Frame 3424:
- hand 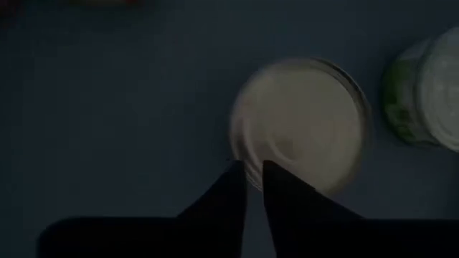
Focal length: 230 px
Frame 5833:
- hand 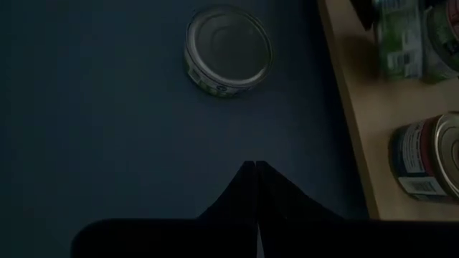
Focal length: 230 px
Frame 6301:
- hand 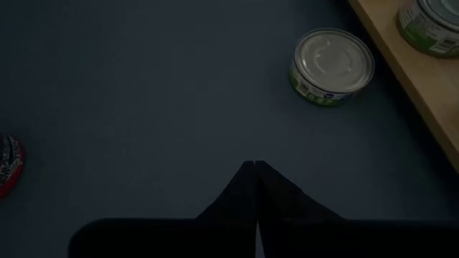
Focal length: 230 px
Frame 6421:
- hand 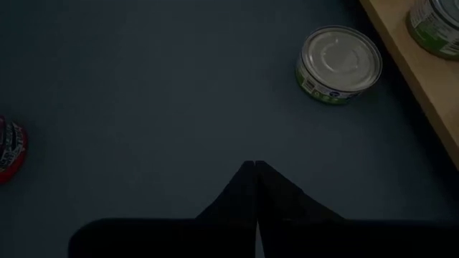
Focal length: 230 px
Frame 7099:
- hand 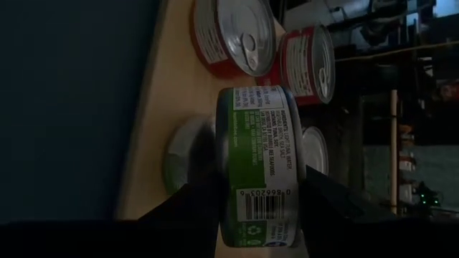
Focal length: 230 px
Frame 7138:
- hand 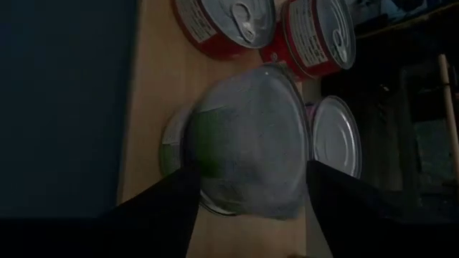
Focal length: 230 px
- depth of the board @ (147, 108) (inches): 6.1
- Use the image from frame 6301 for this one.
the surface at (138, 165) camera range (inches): 9.4
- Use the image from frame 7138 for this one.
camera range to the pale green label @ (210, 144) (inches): 4.4
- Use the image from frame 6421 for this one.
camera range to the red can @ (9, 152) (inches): 8.6
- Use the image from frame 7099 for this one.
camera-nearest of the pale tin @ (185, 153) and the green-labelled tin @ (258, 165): green-labelled tin
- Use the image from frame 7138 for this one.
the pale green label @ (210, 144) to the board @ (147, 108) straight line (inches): 2.6
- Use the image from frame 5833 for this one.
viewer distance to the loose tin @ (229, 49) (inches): 8.6
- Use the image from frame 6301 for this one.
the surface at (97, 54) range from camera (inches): 11.5
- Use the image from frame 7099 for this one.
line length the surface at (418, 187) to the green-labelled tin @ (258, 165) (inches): 117.3
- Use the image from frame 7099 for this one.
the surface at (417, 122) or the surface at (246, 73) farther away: surface at (417, 122)
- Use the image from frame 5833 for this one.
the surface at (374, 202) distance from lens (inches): 8.5
